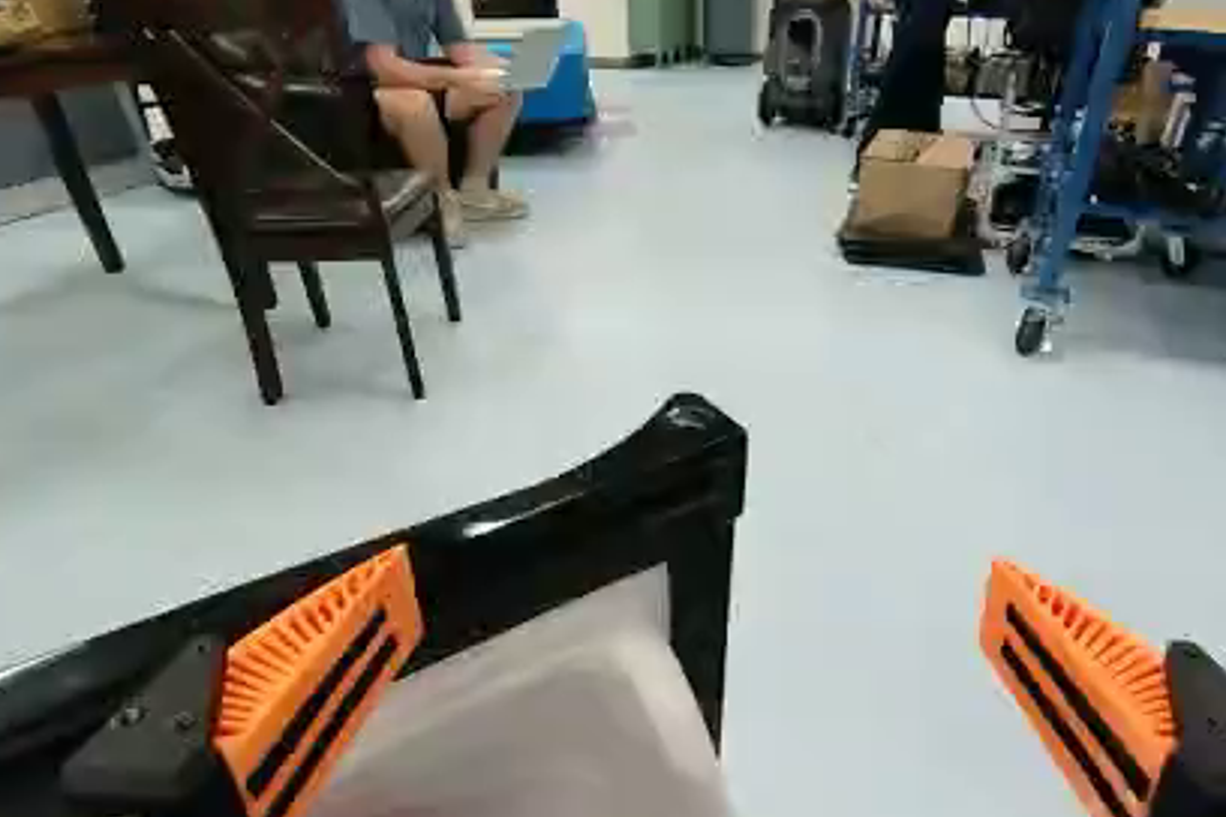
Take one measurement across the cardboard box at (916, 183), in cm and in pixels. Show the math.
Actual size ≈ 38.3 cm
Opposite edges: (859, 173), (962, 192)
Apparent size = sqrt((962 - 859)^2 + (192 - 173)^2) = 105 px
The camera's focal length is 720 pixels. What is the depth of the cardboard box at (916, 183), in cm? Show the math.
Distance from the camera = focal length * actual size / apparent size = 720 * 38.3 / 105 = 262.6 cm
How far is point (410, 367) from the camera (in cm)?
172.7
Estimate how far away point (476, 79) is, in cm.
261.6
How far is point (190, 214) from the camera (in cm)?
296.8
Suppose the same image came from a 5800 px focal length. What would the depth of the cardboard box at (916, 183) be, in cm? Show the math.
Distance from the camera = focal length * actual size / apparent size = 5800 * 38.3 / 105 = 2115.6 cm
